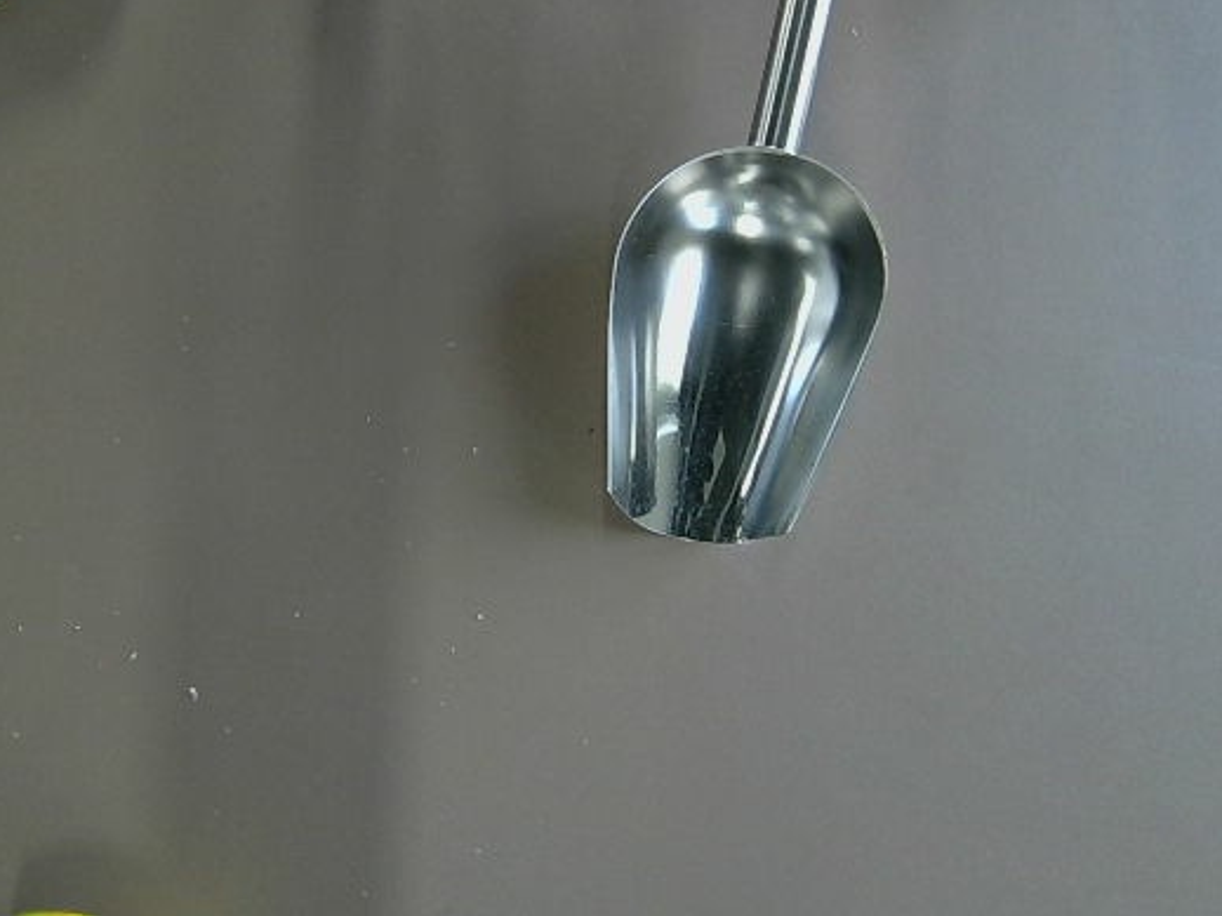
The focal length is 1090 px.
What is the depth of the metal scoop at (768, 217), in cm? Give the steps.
Actual size ≈ 8.2 cm
Edge pixels: (660, 181), (883, 256)
Size in the image = sqrt((883 - 660)^2 + (256 - 181)^2) = 235 px
Depth = focal length * actual size / size in the image = 1090 * 8.2 / 235 = 38.0 cm
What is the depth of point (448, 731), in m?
0.414
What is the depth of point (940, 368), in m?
0.421
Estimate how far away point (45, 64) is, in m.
0.440
